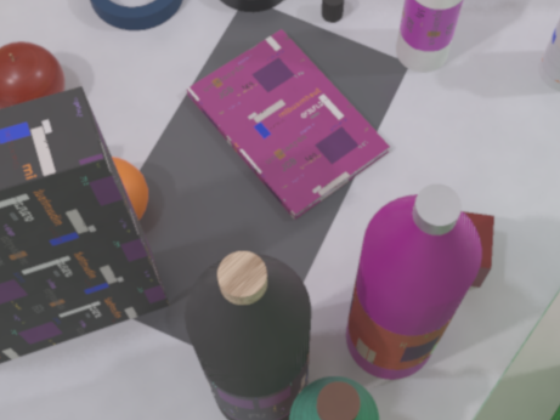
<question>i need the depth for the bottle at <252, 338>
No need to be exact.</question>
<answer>~0.57 m</answer>
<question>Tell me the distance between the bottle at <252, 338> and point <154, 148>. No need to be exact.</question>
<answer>~0.40 m</answer>
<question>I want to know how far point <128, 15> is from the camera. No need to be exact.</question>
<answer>~0.96 m</answer>
